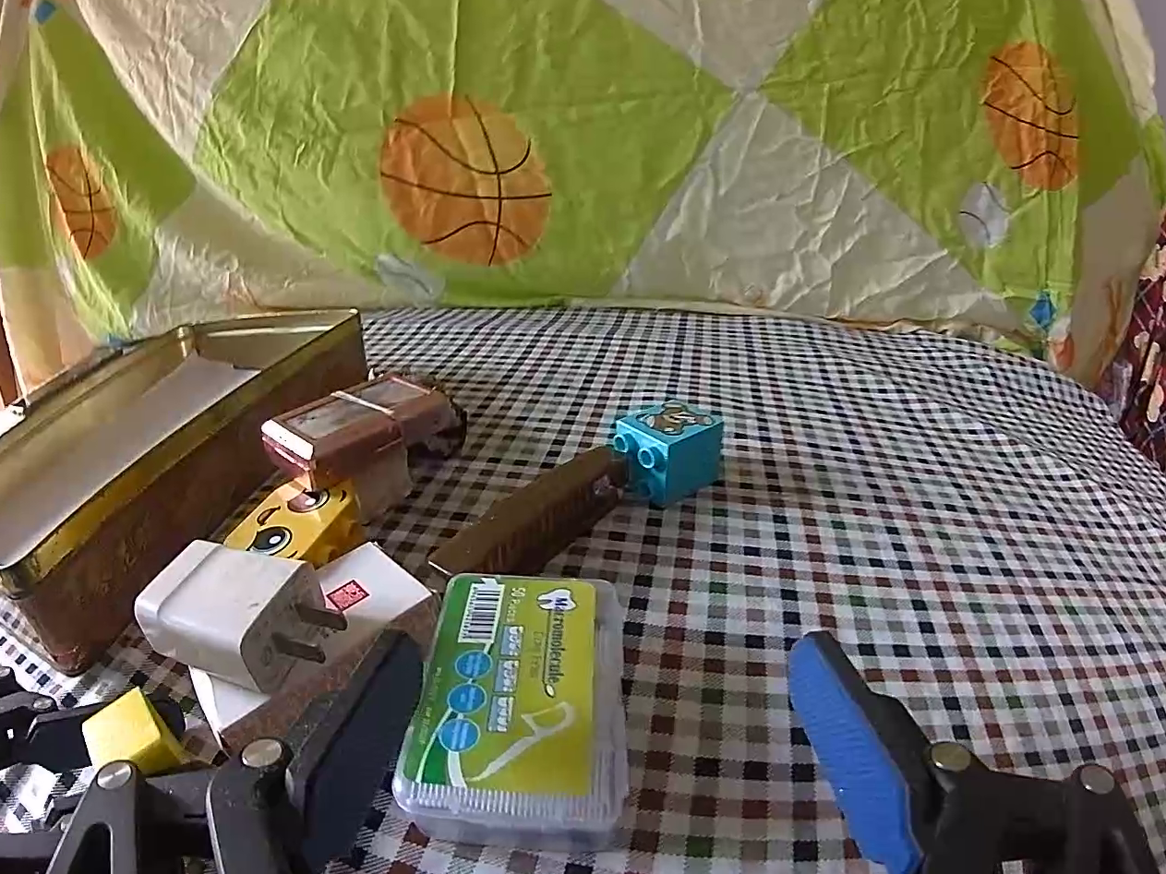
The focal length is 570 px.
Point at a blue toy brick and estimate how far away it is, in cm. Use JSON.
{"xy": [670, 443], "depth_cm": 23.0}
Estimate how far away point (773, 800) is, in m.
0.128
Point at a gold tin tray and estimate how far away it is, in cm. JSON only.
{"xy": [214, 480], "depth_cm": 21.9}
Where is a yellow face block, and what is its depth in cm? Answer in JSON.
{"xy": [306, 526], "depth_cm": 17.6}
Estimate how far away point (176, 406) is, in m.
0.324
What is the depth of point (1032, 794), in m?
0.057
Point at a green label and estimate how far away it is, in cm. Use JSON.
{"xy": [506, 688], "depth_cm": 13.1}
